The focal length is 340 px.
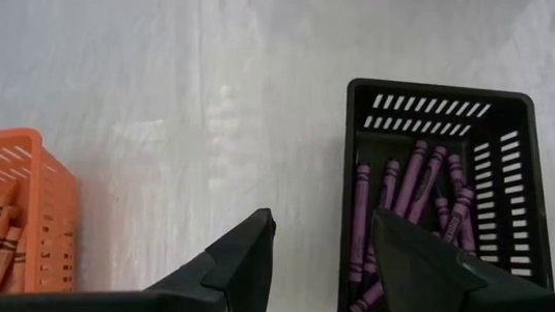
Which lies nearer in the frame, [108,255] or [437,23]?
[108,255]

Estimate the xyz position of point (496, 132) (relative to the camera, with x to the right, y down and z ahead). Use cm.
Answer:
(14.4, -1.6, 21.5)

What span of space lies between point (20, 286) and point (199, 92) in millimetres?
171

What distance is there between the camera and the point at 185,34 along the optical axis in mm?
275

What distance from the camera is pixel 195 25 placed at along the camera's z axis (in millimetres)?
277

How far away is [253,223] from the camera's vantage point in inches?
3.65

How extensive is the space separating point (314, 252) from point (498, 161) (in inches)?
5.28

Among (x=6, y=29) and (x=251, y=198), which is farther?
(x=6, y=29)

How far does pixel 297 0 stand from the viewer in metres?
0.28

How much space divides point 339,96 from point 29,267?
0.717 feet

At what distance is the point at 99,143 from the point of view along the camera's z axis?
0.25m

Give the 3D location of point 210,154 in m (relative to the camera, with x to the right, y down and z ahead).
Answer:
(-0.048, -0.001, 0.245)

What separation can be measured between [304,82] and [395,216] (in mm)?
182

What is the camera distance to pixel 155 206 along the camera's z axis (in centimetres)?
23.4

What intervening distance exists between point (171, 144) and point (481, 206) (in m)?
0.22

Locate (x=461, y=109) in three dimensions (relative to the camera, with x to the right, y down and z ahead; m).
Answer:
(0.119, -0.030, 0.212)

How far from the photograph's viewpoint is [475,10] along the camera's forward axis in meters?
0.28

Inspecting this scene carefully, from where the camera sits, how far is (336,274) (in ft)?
0.72

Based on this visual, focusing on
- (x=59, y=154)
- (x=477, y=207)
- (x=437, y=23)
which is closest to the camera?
(x=477, y=207)

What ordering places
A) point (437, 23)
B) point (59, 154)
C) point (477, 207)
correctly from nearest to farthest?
point (477, 207) < point (59, 154) < point (437, 23)

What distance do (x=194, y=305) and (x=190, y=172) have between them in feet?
0.67

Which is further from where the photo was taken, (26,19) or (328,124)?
(26,19)

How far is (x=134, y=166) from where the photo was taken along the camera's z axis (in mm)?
243
